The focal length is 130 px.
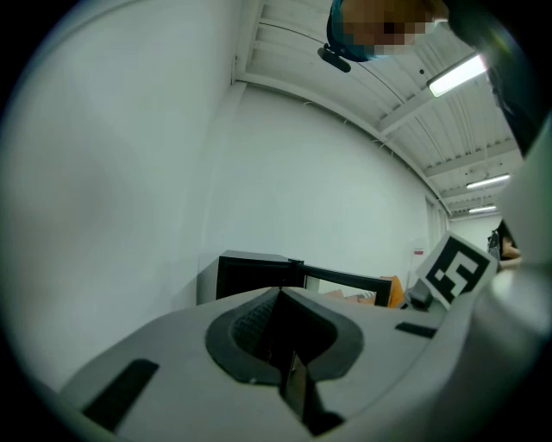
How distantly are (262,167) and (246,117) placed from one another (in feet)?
1.977

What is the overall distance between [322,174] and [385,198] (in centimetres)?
116.0

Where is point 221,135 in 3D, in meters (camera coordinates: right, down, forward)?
(-0.471, -0.716, 0.942)

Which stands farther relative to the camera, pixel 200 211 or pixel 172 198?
pixel 200 211

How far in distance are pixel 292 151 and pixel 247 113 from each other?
2.040ft

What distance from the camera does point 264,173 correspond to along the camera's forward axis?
1020 millimetres

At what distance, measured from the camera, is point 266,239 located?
93.1 cm

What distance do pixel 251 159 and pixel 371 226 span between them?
57.70 inches

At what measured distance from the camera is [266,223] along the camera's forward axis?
952 mm

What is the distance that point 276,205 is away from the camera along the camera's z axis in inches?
39.51

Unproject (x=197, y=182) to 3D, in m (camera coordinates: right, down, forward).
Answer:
(-0.562, -0.269, 0.826)

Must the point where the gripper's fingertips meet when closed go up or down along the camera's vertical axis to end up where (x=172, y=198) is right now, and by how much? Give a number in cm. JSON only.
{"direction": "up", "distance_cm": 18.0}

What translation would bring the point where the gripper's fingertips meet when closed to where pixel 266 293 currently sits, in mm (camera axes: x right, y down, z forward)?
(-16, 5, -13)

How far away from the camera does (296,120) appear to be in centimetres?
127.9

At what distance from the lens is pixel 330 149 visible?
1.348 meters

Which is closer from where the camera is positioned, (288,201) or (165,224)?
(165,224)

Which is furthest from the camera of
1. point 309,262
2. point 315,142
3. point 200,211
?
point 315,142

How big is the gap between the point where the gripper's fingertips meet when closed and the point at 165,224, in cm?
75.4

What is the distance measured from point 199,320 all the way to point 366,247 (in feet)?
5.166

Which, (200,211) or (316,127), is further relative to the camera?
(316,127)

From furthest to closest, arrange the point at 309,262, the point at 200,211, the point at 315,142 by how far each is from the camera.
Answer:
1. the point at 315,142
2. the point at 309,262
3. the point at 200,211

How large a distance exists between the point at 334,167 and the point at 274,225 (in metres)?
0.947

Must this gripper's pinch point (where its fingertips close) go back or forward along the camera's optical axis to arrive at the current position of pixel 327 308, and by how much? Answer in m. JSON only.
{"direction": "back", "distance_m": 0.041}

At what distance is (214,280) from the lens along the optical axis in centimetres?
76.5

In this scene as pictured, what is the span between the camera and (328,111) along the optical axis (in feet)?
5.050

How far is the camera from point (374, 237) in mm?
1313

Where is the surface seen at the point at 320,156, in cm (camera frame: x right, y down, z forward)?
(46.2, -67.6, 126.4)
